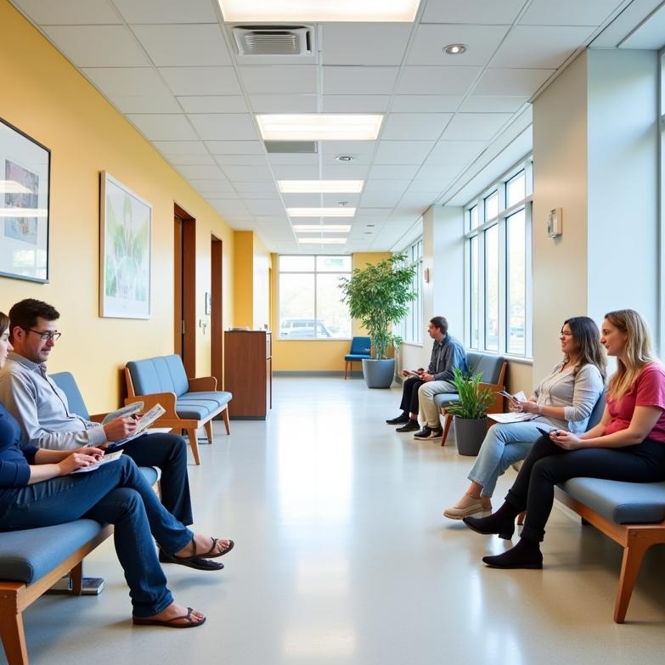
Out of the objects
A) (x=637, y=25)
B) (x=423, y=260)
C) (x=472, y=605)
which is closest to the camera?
(x=472, y=605)

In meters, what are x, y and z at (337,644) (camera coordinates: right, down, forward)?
(0.02, 1.09, 2.28)

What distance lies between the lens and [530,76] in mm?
4435

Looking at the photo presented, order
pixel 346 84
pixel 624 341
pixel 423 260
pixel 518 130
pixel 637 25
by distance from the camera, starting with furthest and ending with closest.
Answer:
pixel 423 260
pixel 518 130
pixel 346 84
pixel 637 25
pixel 624 341

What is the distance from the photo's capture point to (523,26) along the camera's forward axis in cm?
371

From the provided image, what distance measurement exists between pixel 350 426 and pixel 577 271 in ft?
12.7

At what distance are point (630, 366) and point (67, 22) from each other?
343 cm

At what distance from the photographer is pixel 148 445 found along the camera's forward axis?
312 centimetres

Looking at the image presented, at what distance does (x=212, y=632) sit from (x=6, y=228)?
2171 mm

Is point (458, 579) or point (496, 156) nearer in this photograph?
point (458, 579)

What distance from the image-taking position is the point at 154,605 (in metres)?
2.39

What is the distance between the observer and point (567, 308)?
4.35 m

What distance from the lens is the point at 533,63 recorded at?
166 inches

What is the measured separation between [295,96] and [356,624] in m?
3.72

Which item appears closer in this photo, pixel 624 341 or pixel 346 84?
pixel 624 341

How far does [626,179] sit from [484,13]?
4.37ft

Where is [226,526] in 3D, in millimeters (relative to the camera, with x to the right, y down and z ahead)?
(-590, 1077, 3634)

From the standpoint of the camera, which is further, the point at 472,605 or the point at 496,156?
the point at 496,156

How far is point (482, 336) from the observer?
8488 millimetres

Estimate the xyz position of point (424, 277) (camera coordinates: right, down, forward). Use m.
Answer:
(1.39, -0.84, 9.96)

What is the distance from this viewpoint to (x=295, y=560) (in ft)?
10.2

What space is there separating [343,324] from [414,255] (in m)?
2.93

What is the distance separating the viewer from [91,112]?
453 centimetres
